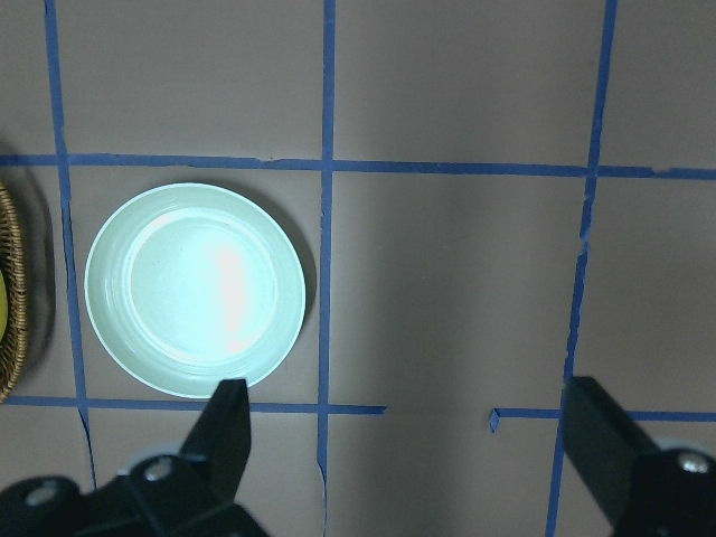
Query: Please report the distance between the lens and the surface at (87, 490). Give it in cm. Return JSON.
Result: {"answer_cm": 53.8}
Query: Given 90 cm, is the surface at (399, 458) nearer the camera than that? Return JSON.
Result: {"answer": true}
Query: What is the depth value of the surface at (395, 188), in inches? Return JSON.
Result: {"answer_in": 18.7}
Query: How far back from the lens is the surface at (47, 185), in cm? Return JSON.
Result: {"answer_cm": 47.5}
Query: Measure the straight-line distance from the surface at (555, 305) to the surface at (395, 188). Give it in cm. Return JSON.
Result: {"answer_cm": 18.9}
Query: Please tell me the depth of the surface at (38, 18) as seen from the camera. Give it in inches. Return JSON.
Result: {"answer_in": 17.6}
